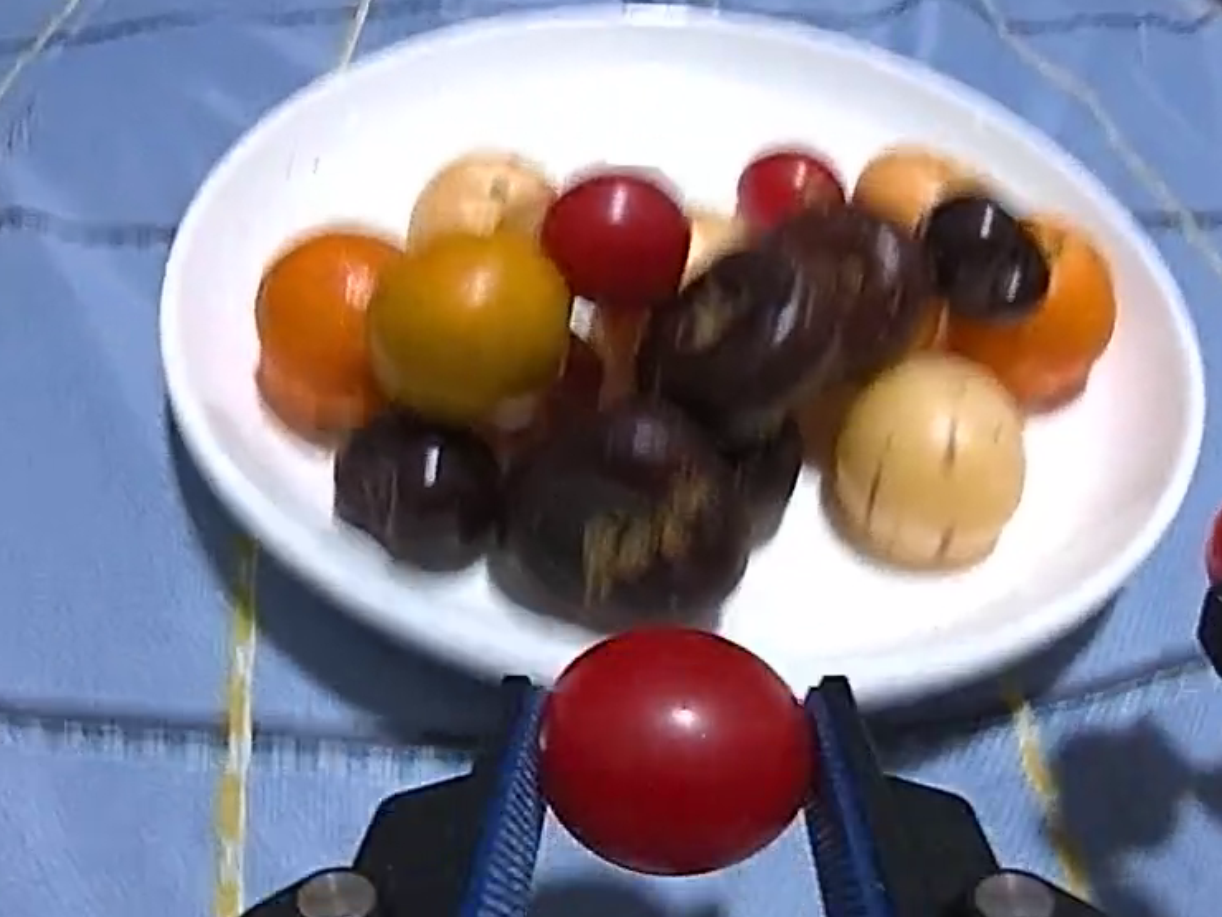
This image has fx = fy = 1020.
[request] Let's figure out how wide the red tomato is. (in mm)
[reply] 30 millimetres
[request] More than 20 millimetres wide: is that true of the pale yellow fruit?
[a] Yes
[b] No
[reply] a
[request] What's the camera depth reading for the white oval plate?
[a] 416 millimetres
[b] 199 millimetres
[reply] b
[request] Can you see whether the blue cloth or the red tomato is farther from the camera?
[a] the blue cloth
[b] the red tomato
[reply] a
